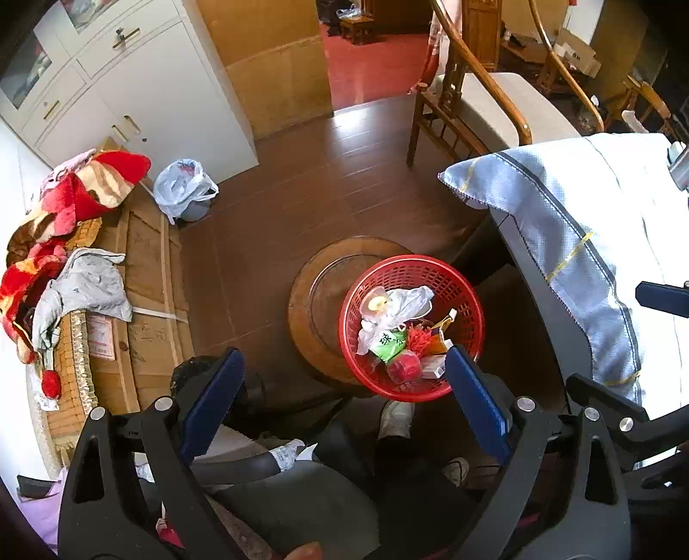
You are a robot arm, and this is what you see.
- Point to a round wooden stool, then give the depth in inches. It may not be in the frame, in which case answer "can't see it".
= (x=319, y=302), 21.8 inches
